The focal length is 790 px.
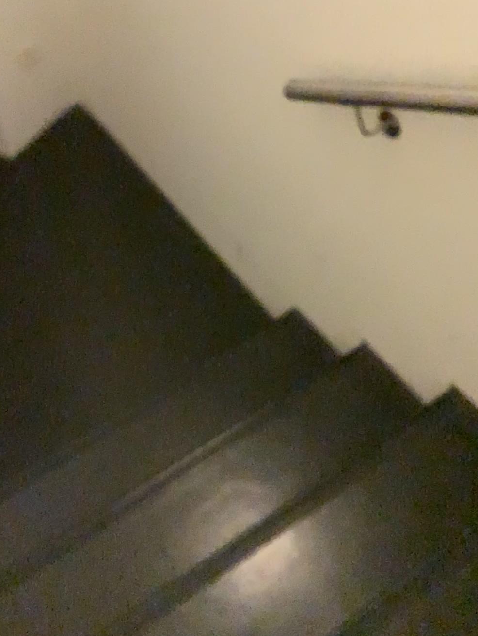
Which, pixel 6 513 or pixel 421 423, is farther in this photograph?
pixel 6 513

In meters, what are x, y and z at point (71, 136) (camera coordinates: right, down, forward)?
(-0.64, -0.69, 2.95)

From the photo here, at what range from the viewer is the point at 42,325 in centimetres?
249

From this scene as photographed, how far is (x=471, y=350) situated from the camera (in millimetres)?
1687

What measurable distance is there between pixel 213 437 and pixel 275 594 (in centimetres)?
47

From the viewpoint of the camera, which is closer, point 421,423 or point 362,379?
point 421,423

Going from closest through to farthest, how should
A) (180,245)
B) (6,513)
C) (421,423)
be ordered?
1. (421,423)
2. (6,513)
3. (180,245)

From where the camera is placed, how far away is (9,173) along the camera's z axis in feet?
9.38

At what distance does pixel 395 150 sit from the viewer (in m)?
1.54

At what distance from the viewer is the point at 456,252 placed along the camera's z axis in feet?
5.10

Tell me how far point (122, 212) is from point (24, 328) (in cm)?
56

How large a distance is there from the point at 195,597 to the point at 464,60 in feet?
3.60

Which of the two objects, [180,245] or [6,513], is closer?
[6,513]

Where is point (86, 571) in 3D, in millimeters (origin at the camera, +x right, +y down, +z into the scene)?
(-335, 557, 1746)

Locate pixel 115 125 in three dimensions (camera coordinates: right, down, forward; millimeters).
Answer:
(-458, -714, 2868)

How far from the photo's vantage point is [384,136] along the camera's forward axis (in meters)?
1.55

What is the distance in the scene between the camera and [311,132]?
5.81ft

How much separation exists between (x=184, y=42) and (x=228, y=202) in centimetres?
50

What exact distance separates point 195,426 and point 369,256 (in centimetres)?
64

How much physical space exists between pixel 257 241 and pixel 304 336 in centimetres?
31

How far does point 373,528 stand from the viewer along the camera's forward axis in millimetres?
1630

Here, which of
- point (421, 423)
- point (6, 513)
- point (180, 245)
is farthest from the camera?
point (180, 245)

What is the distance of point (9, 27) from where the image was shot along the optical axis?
256 cm
